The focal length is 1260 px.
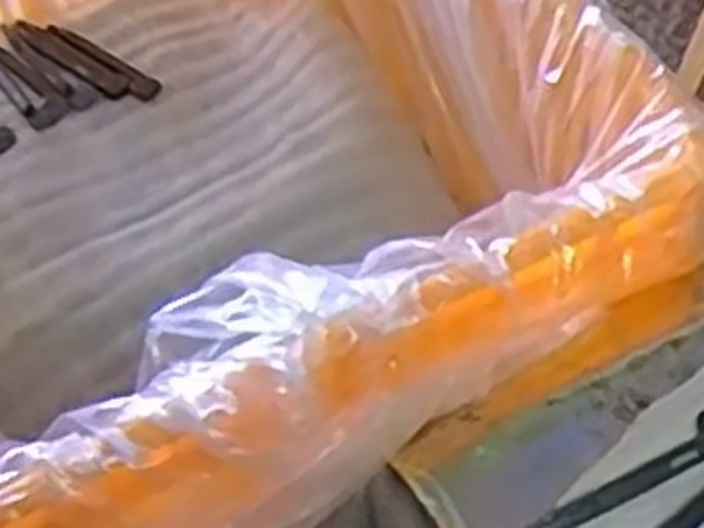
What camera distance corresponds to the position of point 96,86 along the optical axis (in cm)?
76.5

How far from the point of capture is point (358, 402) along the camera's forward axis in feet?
1.46

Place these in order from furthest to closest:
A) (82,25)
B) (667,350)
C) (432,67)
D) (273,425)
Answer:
(82,25)
(432,67)
(667,350)
(273,425)

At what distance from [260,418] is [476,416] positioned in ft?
0.29

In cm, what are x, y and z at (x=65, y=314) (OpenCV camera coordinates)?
(-14.8, 2.7, 66.2)

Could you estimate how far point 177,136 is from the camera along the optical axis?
0.74 metres

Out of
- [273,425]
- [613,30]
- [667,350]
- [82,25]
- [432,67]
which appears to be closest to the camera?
[273,425]

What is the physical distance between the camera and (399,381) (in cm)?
45.6

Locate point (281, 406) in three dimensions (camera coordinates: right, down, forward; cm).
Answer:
(-2.4, 4.8, 42.0)

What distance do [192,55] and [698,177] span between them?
0.40m

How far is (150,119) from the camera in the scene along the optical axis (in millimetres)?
754

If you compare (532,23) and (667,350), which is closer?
(667,350)

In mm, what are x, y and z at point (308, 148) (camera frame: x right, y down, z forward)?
(-24, -63, 711)

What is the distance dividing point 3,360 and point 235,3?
0.29 metres

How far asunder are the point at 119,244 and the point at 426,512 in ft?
1.03

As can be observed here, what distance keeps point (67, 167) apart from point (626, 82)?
13.83 inches

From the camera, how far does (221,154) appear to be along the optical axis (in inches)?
28.68

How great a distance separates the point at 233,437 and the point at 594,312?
157 mm

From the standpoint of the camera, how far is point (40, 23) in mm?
824

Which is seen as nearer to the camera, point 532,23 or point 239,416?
point 239,416

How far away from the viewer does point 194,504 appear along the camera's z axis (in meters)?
0.45

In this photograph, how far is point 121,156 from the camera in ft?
2.42
